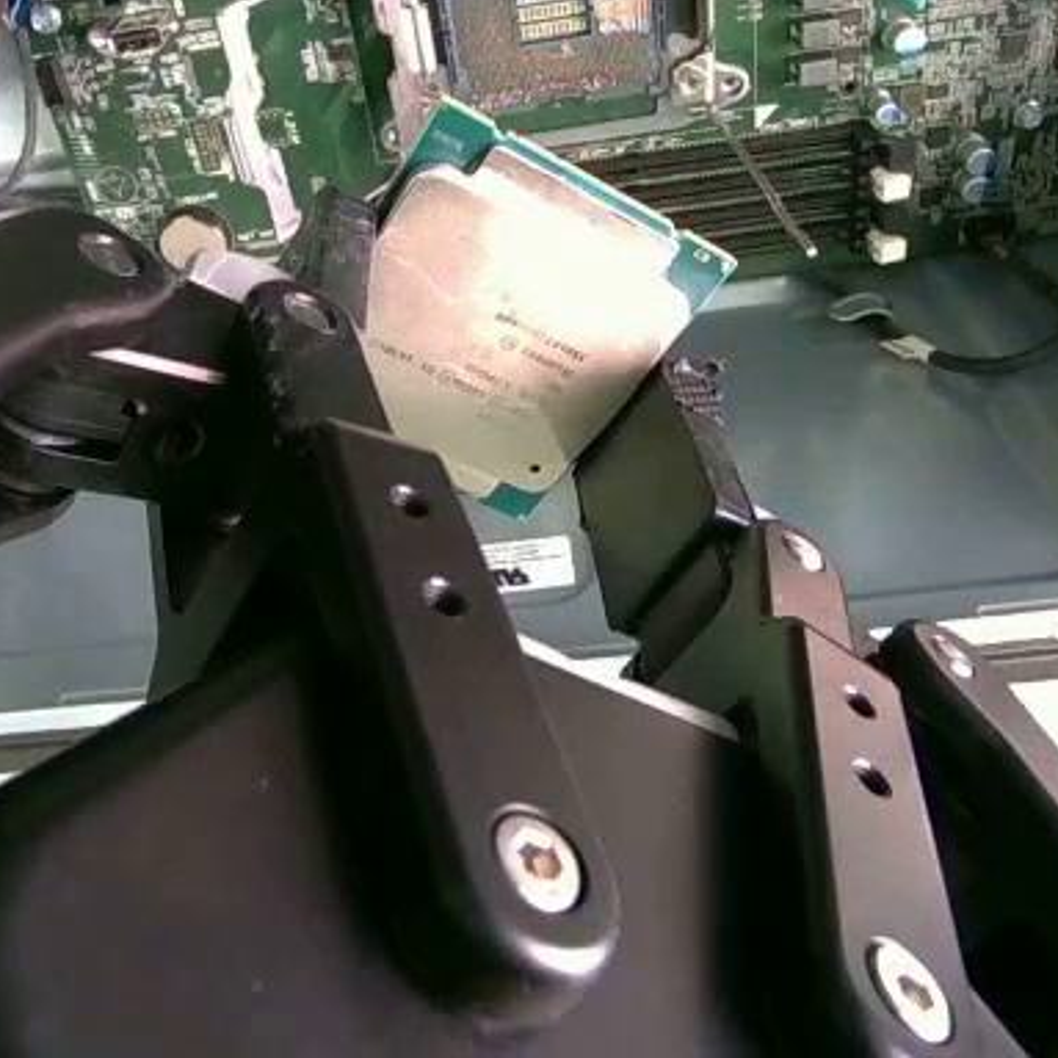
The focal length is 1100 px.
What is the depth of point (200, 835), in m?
0.062
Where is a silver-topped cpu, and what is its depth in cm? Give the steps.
Position in the image: (515, 330)
Edges: (379, 191), (626, 397)
Span in the image = sqrt((626 - 379)^2 + (397 - 191)^2) = 322 px
Real span: about 4.5 cm
Depth = focal length * real span / span in the image = 1100 * 4.5 / 322 = 15.4 cm
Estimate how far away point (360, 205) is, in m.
0.143
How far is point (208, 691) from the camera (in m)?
0.072
